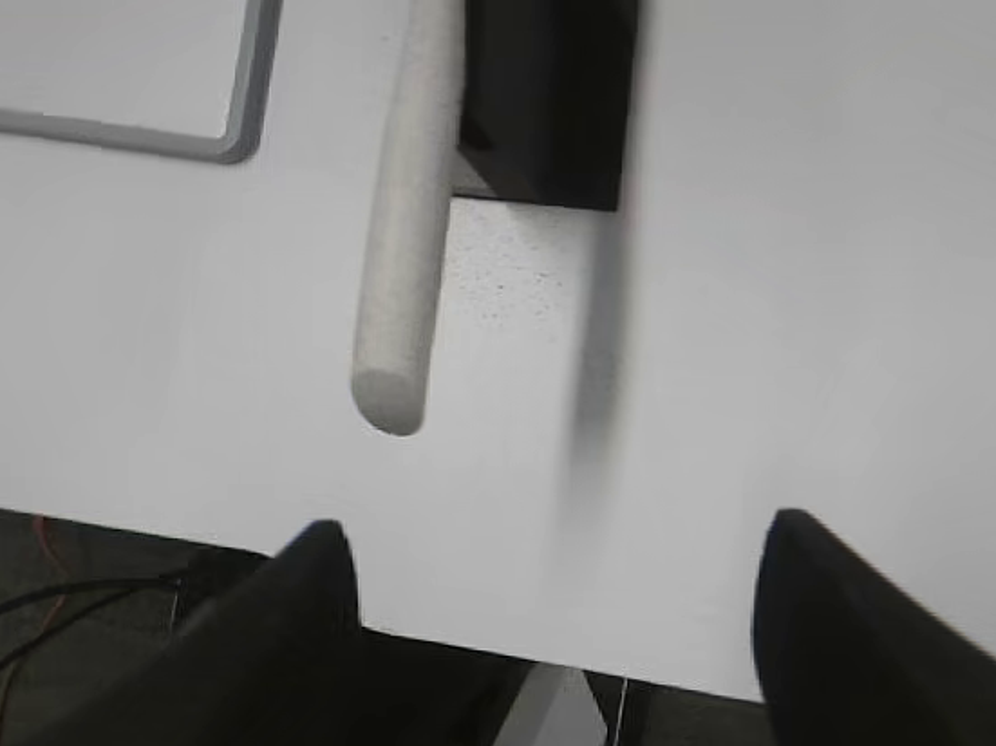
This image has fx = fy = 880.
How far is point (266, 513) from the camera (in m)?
0.379
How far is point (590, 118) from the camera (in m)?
0.359
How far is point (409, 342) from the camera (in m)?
0.222
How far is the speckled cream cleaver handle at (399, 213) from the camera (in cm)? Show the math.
Actual size ~ 1.9 cm
Edge pixels: (372, 210), (447, 219)
Size in the image = sqrt((447 - 372)**2 + (219 - 210)**2) = 76 px
Distance from the camera = focal length * actual size / size in the image = 880 * 1.9 / 76 = 22.0 cm
